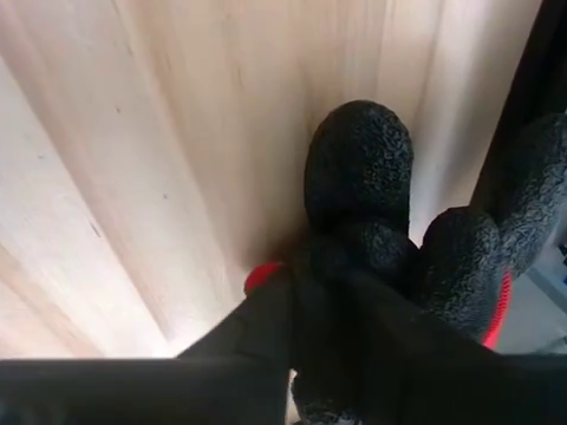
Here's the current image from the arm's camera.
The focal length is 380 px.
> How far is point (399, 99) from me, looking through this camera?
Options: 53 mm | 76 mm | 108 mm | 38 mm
108 mm
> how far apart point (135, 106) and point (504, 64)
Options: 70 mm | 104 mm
104 mm
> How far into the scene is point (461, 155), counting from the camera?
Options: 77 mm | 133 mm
133 mm
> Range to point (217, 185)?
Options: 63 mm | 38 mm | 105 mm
105 mm
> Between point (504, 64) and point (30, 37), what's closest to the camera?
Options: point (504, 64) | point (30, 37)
point (30, 37)
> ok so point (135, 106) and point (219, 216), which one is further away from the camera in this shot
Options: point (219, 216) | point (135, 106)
point (219, 216)
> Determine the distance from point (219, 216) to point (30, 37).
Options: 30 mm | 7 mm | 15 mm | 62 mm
62 mm
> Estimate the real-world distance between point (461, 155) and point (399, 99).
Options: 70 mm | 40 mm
40 mm
